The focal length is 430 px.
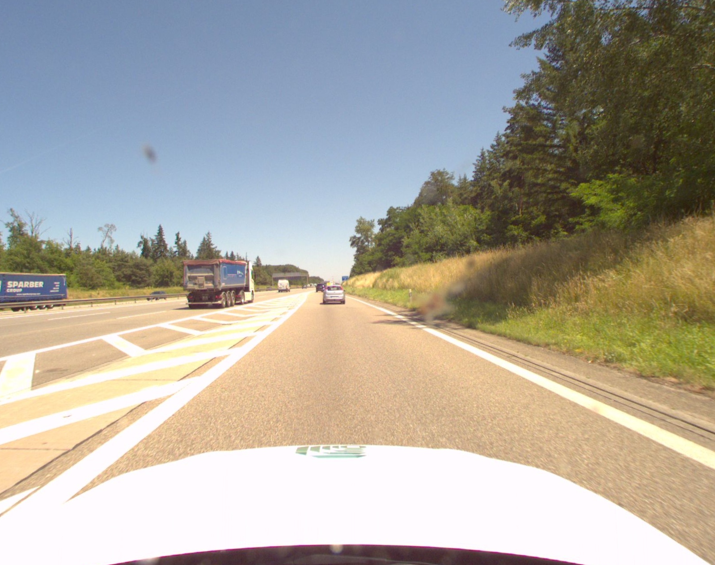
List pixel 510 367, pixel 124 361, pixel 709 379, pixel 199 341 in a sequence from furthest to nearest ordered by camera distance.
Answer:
pixel 199 341 > pixel 124 361 > pixel 510 367 > pixel 709 379

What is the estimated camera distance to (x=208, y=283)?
89.0 feet

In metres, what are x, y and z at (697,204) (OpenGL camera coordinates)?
(12.29, 2.81, -16.81)

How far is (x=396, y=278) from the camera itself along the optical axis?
146 ft

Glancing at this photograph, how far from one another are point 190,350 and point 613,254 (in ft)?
38.8

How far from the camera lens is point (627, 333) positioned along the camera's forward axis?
347 inches

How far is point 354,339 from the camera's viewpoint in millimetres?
12042

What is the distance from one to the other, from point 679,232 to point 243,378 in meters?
12.0

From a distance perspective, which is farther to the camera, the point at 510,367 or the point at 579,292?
the point at 579,292

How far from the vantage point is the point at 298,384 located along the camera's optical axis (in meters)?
6.58

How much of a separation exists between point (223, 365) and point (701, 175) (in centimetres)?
1674

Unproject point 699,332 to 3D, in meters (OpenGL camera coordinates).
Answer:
(5.75, -0.83, -7.84)

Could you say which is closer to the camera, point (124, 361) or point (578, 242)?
point (124, 361)

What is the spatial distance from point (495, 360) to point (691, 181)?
1628cm

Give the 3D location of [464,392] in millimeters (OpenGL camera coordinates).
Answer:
(1437, -1488, -6085)

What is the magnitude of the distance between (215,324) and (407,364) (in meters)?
11.1

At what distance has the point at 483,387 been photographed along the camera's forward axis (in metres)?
6.37

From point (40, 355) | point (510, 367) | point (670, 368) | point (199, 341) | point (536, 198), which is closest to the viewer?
point (670, 368)

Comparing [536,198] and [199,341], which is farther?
[536,198]

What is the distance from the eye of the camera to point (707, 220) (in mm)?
11480

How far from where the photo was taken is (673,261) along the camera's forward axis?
34.0ft

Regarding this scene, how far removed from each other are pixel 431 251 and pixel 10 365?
51.7 meters

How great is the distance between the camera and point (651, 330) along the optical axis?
852 cm
